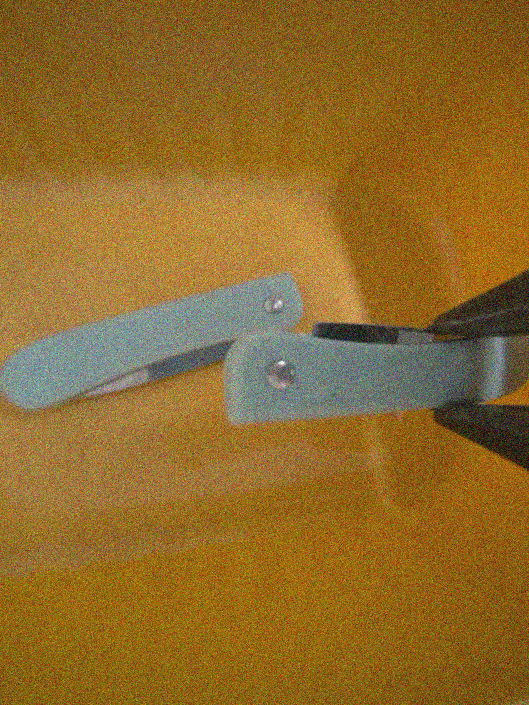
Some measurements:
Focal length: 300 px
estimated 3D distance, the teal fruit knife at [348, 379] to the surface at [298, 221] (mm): 101
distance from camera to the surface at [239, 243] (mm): 140
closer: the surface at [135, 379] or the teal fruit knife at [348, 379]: teal fruit knife at [348, 379]
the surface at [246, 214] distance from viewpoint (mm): 143
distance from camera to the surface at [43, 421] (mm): 120
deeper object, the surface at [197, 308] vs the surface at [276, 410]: surface at [197, 308]
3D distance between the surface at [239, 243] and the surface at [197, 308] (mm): 39
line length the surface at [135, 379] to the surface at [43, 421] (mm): 38
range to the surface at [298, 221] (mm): 147
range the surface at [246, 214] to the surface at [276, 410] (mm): 107
